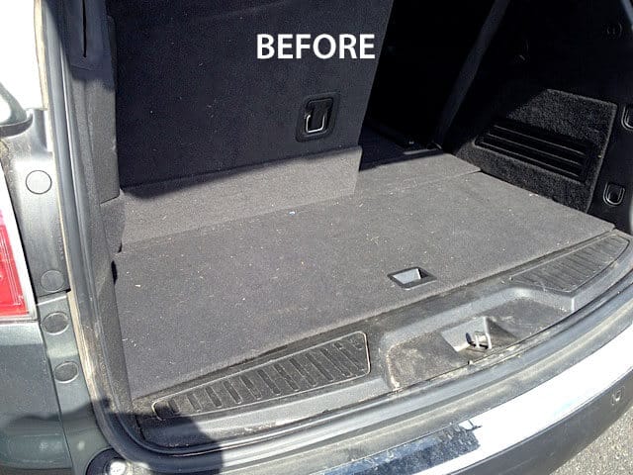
Give me the direct distance from the black rubber bumper step pad located at [273, 379] to the spot at [513, 254]. Answer in m.
Answer: 0.66m
Which of the black rubber bumper step pad located at [273, 379] and the spot at [143, 49] is at the greater distance from the camera?
Answer: the spot at [143, 49]
I want to know how far the spot at [513, 254] is from the camera. Answer in m.
Answer: 1.92m
How far does the spot at [585, 299] lie from the point of view of this shot? Answer in m.
Answer: 1.74m
How far from the camera would you say the spot at [521, 379] is? Answer in m.
Answer: 1.54m
